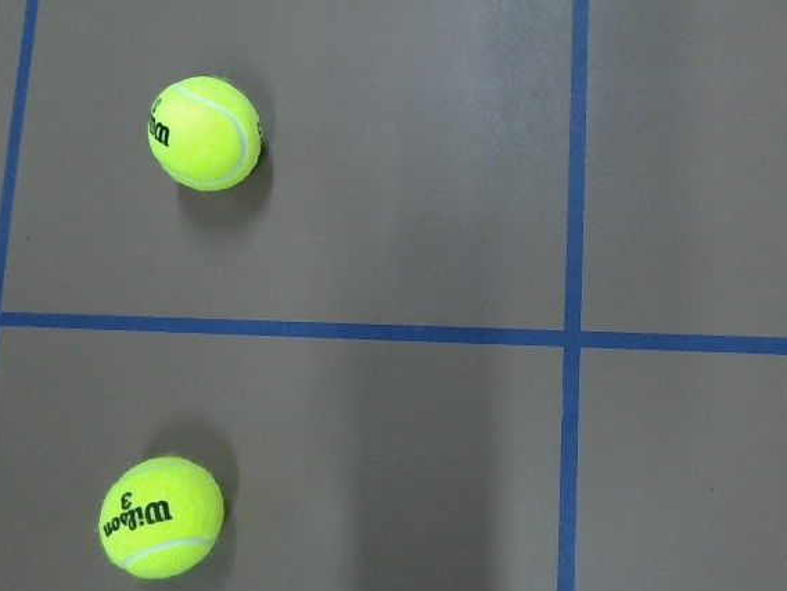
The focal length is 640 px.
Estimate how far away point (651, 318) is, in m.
0.390
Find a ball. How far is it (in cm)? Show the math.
Pixel: (161, 518)
Endpoints: (108, 491), (212, 543)
Apparent span = √((212 - 108)² + (543 - 491)²) = 116 px
True span ≈ 6.6 cm
Distance = focal length · true span / apparent span = 640 · 6.6 / 116 = 36.4 cm
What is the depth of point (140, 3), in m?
0.462
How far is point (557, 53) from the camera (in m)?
0.415
